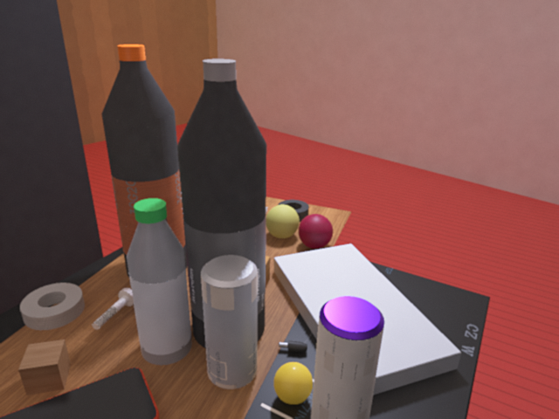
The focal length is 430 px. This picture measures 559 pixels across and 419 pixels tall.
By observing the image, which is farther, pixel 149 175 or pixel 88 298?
pixel 88 298

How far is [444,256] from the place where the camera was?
78.85 inches

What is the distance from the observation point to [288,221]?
694 mm

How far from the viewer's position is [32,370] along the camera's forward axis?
417 millimetres

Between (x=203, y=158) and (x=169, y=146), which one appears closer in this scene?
(x=203, y=158)

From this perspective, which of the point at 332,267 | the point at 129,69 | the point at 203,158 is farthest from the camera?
the point at 332,267

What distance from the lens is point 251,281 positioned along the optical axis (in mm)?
391

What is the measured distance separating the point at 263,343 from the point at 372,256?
61.27 inches

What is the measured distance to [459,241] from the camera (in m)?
2.134

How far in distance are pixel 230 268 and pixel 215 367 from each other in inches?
4.27

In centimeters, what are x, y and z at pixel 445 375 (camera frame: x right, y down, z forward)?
(18.1, 18.1, 46.3)

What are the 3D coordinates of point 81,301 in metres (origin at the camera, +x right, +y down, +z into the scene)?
(-0.251, 0.117, 0.541)

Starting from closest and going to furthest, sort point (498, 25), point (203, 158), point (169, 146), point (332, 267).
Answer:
point (203, 158), point (169, 146), point (332, 267), point (498, 25)

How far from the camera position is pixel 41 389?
0.429 m

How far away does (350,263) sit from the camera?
615 mm

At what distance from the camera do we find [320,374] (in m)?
0.360

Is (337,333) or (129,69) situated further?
(129,69)

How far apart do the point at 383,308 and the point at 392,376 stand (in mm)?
102

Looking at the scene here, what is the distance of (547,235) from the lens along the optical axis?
87.15 inches

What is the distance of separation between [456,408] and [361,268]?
0.221 meters

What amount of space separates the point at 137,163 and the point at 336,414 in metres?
0.358

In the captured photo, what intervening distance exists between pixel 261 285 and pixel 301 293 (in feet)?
0.292

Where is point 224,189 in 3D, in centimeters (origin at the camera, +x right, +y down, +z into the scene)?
(-5.2, -1.8, 39.9)
